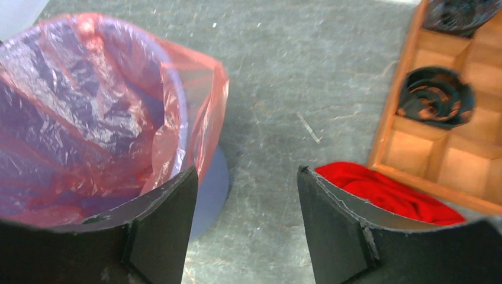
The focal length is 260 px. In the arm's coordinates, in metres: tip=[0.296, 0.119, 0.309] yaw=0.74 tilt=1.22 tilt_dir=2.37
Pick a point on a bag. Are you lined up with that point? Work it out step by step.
Bag: pixel (89, 112)
Going straight down, the gripper lands at: (273, 209)
Error right in the picture ≈ -0.186 m
Error up in the picture ≈ 0.086 m
Picture right, in the arm's axes = (cos(yaw), sin(yaw)) = (cos(0.74), sin(0.74)) = (0.738, 0.674)
Picture up, in the arm's axes = (-sin(yaw), cos(yaw)) = (-0.674, 0.738)
Move = error right · picture right + error up · picture up = -0.186 · (0.738, 0.674) + 0.086 · (-0.674, 0.738) = (-0.195, -0.062) m
New position = tip + move = (0.296, 0.119) + (-0.195, -0.062) = (0.101, 0.057) m
Length of the move = √((-0.195)² + (-0.062)²) = 0.205 m
Lined up (within 0.02 m)? 0.205 ≥ 0.02, so no
